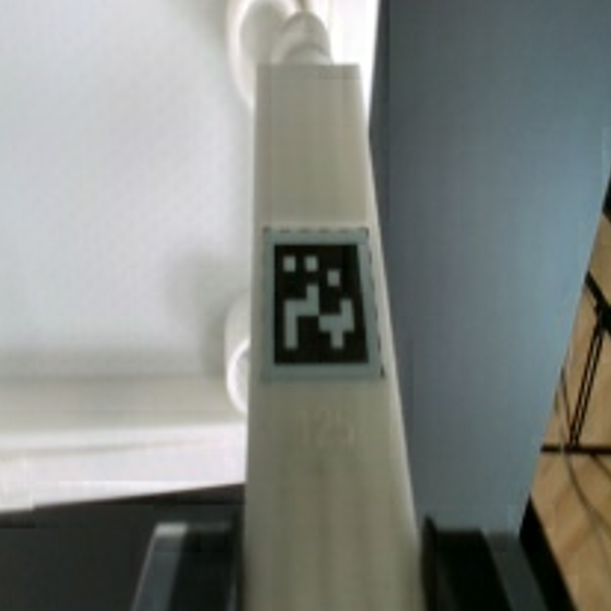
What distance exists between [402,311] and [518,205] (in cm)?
7.5

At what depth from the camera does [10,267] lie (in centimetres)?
23.2

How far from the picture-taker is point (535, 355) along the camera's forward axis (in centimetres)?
32.3

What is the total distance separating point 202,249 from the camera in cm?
24.8

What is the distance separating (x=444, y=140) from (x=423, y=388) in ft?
0.326

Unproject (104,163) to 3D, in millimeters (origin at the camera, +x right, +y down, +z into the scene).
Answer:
(-97, -38, 224)

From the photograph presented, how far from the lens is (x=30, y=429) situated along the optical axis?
0.786ft

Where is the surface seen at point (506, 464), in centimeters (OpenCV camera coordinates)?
(15.1, 6.8, 35.4)

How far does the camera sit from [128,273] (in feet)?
0.803

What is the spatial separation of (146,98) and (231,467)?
0.120m

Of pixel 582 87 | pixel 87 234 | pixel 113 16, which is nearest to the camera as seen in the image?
pixel 113 16

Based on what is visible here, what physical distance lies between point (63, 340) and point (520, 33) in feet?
0.847

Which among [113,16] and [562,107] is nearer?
[113,16]

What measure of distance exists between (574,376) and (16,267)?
5.058 feet

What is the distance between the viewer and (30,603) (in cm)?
31.0

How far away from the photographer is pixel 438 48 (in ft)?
0.787

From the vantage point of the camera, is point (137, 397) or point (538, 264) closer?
point (137, 397)

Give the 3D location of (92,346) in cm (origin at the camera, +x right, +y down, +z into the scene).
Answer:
(-11.6, 1.3, 25.4)

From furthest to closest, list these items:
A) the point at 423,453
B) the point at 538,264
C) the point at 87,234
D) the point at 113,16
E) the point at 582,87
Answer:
1. the point at 423,453
2. the point at 538,264
3. the point at 582,87
4. the point at 87,234
5. the point at 113,16

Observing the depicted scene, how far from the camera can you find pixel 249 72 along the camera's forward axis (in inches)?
7.98

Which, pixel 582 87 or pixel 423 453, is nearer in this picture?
pixel 582 87

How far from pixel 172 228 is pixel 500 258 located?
19.5 centimetres

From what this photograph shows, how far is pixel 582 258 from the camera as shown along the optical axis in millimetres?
303
